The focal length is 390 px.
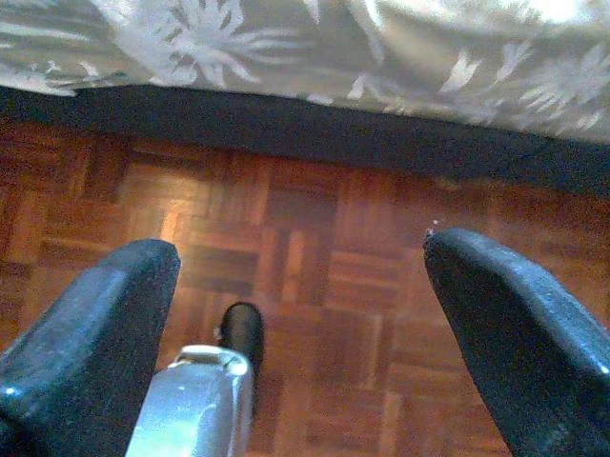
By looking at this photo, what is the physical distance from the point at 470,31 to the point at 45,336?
38.6 centimetres

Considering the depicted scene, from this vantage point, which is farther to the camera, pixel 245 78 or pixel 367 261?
pixel 367 261

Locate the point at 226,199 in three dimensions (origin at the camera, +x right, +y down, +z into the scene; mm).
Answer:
(-142, -45, 694)

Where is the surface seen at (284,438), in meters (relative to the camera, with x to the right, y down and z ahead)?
(-0.037, 0.378, 0.680)

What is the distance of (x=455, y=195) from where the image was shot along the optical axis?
2.295 feet

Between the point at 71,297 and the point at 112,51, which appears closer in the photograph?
the point at 71,297

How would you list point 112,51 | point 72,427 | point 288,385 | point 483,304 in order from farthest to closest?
point 288,385, point 112,51, point 483,304, point 72,427

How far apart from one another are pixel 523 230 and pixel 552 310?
0.734 m

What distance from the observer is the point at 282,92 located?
0.449 m

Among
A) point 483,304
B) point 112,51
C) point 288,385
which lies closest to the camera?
point 483,304

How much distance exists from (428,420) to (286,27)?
670mm

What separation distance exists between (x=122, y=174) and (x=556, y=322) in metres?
0.735

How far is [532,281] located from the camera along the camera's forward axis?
0.069 metres

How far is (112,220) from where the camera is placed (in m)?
0.691

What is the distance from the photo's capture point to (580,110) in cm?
43.3

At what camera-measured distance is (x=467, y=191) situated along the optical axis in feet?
2.300

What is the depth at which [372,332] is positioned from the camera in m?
0.686

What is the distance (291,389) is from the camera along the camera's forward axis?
680mm

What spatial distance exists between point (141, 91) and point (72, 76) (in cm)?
7.7

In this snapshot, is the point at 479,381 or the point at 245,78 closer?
the point at 479,381

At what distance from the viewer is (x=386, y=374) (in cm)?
68.5

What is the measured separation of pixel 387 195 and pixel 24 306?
0.677m

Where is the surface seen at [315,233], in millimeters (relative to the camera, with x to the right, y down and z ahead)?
(17, 16, 691)
